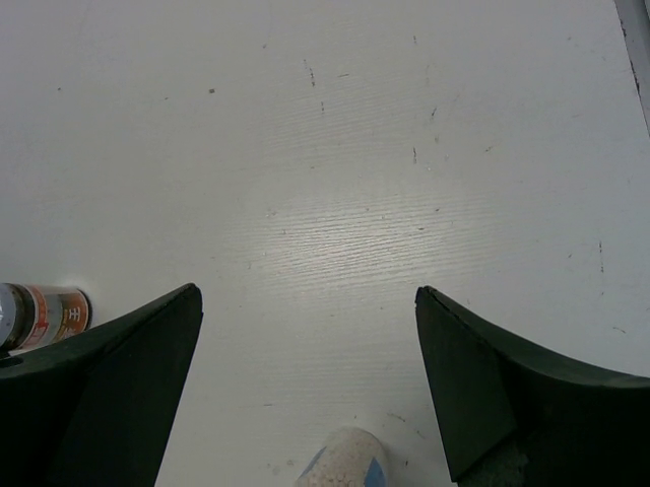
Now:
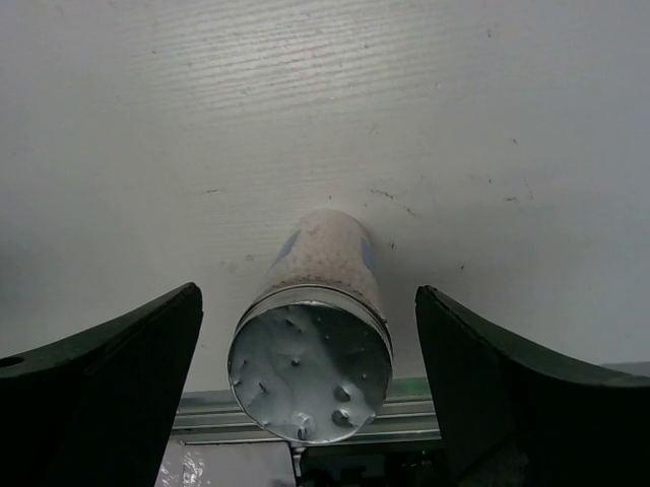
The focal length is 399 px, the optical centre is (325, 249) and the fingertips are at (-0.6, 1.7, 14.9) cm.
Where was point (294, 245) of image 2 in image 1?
[316, 462]
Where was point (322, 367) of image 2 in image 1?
out of view
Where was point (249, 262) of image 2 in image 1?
[289, 466]
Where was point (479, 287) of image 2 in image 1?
out of view
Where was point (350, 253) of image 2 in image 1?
[355, 474]
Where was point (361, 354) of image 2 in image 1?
out of view
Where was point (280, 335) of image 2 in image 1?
out of view
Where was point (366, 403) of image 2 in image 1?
out of view
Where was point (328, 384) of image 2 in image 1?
out of view
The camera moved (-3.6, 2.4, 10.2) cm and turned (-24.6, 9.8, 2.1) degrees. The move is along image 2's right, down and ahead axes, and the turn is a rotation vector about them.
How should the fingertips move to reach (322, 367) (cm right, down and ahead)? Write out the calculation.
Same point in image 1: out of view, so can't triangulate
Depth by eye ≈ 13.5 cm
Right of the camera = (x − centre x) × depth / focal length = (322 − 325) × 13.5 / 399 = -0.1 cm
Down from the camera = (y − centre y) × depth / focal length = (367 − 249) × 13.5 / 399 = 4.0 cm
Offset = (right, down, depth) − fingertips = (-0.1, 4.0, 13.5) − (-0.6, 1.7, 14.9) = (0.5, 2.3, -1.4) cm
Between the fingers? maybe
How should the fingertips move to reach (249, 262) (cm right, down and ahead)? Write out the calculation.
Same point in image 1: (289, 466)
Lens distortion: small, but there's too little parallax to triangulate reliably
Depth by eye ≈ 28.3 cm
Right of the camera = (x − centre x) × depth / focal length = (249 − 325) × 28.3 / 399 = -5.4 cm
Down from the camera = (y − centre y) × depth / focal length = (262 − 249) × 28.3 / 399 = 0.9 cm
Offset = (right, down, depth) − fingertips = (-5.4, 0.9, 28.3) − (-0.6, 1.7, 14.9) = (-4.8, -0.8, 13.4) cm
Between the fingers? no
